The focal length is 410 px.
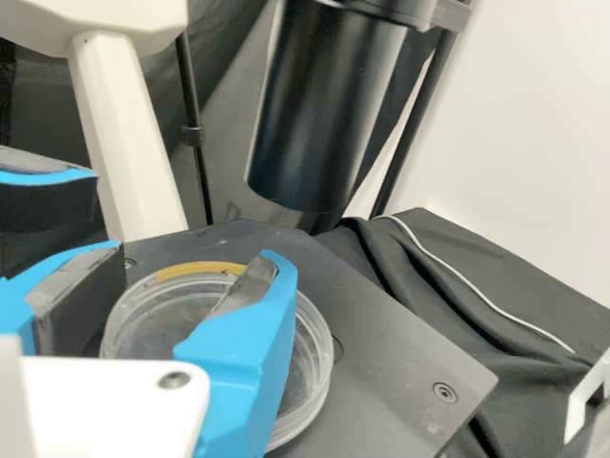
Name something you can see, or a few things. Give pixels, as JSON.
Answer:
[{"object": "microscope stage", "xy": [389, 335]}, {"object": "petri dish", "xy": [161, 322]}]

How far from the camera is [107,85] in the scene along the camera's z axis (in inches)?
11.79

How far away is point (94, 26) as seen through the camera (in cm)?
30.4

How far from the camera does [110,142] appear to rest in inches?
11.43

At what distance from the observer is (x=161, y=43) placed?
36.5cm
